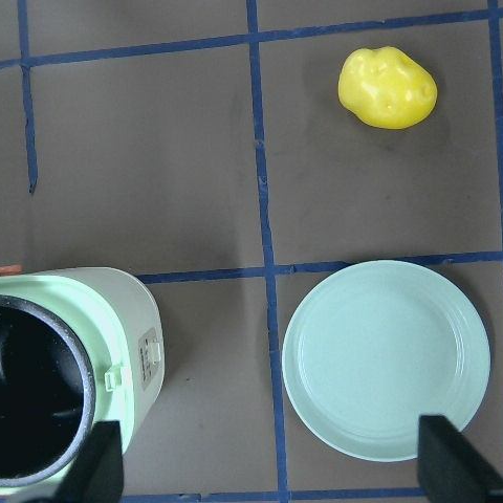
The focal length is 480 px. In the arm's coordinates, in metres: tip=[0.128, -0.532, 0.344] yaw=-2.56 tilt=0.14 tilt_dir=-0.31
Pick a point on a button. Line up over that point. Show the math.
Button: at (156, 351)
Going straight down, the gripper lands at: (273, 311)
Error right in the image ≈ -0.105 m
Error up in the image ≈ -0.028 m
Image right, in the arm's axes = (cos(yaw), sin(yaw)) = (cos(-2.56), sin(-2.56)) = (-0.836, -0.549)
Image up, in the arm's axes = (-sin(yaw), cos(yaw)) = (0.549, -0.836)
Move = error right × image right + error up × image up = -0.105 × (-0.836, -0.549) + (-0.028) × (0.549, -0.836) = (0.072, 0.081) m
New position = tip + move = (0.128, -0.532) + (0.072, 0.081) = (0.200, -0.451) m
Distance to move = √(0.072² + 0.081²) = 0.108 m
Lined up to begin with (within 0.02 m)? 0.108 ≥ 0.02, so no
